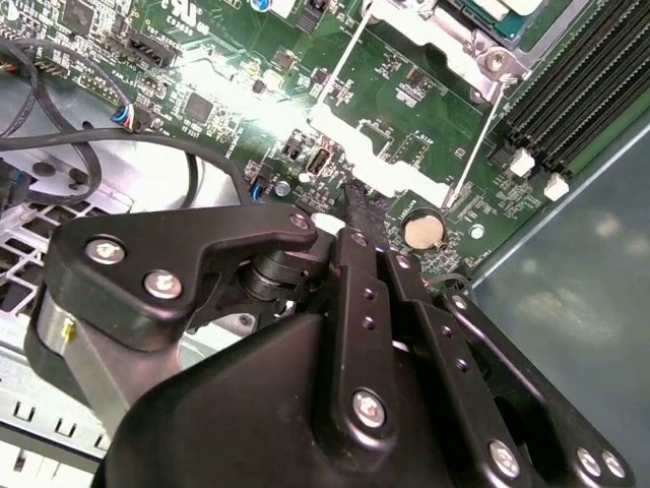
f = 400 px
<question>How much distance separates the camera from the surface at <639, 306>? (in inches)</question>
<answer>That's 6.3 in.</answer>
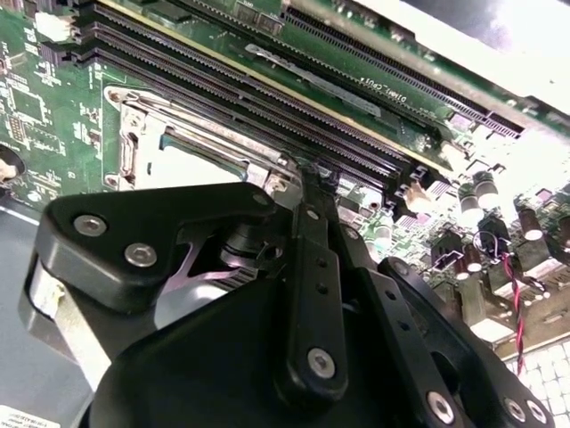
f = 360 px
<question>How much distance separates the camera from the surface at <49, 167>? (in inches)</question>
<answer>That's 7.9 in.</answer>
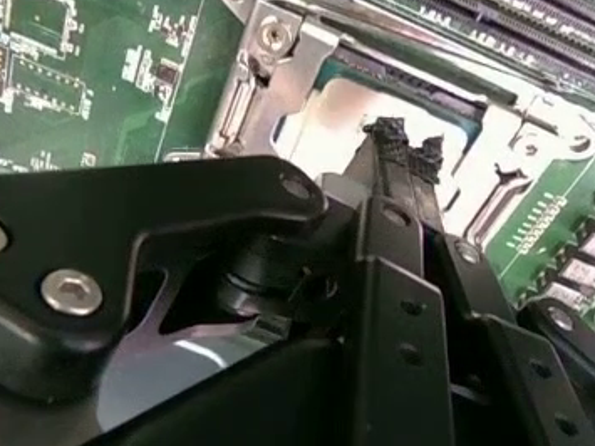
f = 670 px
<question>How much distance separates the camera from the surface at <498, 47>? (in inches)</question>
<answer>That's 6.0 in.</answer>
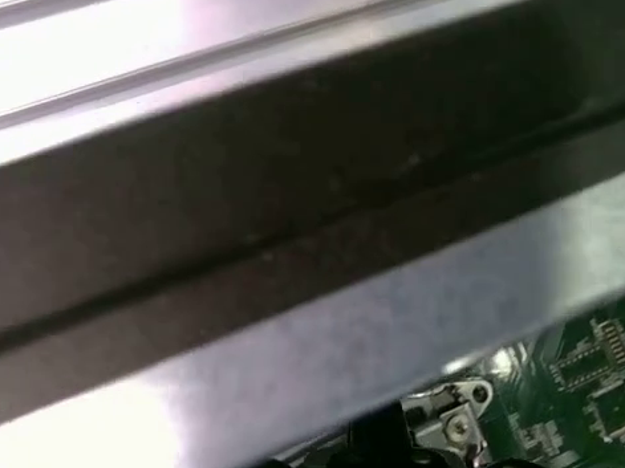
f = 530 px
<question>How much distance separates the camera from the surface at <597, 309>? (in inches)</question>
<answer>That's 7.3 in.</answer>
